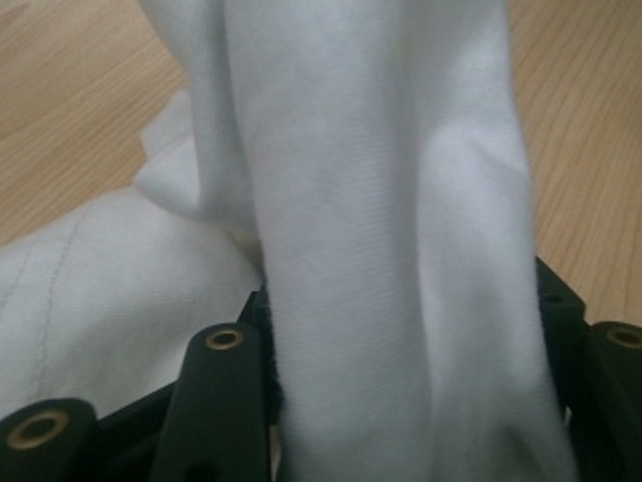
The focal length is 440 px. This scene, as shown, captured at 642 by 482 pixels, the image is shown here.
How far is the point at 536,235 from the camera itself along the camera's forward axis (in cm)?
13.5

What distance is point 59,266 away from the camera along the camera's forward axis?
12.4cm

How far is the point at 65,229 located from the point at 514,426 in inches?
5.08

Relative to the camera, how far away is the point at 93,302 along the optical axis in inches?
4.53

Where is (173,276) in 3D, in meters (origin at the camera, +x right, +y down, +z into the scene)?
(-0.039, 0.009, 0.121)

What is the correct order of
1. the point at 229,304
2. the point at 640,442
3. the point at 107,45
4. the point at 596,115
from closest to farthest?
the point at 640,442 → the point at 229,304 → the point at 596,115 → the point at 107,45

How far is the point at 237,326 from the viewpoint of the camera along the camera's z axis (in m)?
0.08

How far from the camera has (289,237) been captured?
6.8cm

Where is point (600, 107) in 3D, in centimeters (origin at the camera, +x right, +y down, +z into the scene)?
(10.4, -5.0, 15.3)

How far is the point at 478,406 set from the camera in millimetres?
75

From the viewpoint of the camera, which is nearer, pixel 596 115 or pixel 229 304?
pixel 229 304

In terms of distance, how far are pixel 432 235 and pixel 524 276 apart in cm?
1.8

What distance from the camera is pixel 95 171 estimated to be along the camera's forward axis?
0.528 feet

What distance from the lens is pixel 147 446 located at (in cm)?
6.8

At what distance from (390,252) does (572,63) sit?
0.15 meters

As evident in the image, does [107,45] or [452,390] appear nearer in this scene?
[452,390]

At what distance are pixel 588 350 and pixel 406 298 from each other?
30 millimetres
